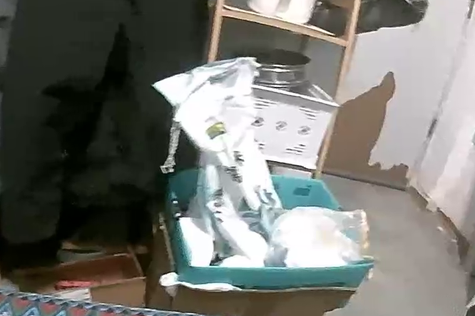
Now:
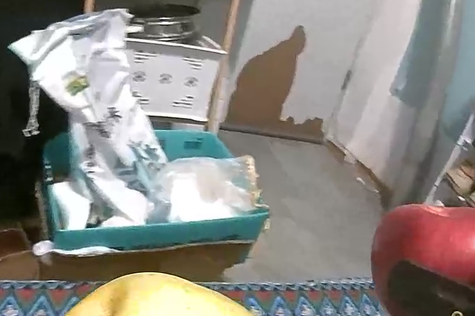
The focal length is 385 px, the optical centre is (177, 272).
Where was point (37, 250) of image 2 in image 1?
[164, 280]
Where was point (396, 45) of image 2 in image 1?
out of view
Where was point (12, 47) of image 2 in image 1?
[157, 86]
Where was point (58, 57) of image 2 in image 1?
[197, 101]
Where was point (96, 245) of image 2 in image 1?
[221, 282]
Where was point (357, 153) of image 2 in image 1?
[438, 202]
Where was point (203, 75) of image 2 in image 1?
[316, 126]
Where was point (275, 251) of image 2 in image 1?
[365, 296]
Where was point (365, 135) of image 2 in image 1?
[447, 185]
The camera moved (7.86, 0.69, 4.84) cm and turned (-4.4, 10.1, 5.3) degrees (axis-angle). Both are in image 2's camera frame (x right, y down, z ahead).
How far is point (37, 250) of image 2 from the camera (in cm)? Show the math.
Match in image 1: (164, 280)
Lens distortion: too large to triangulate
Depth ~ 53.7 cm
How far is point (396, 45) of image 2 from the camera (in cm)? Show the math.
Match in image 1: out of view, so can't triangulate
Depth ~ 131.6 cm
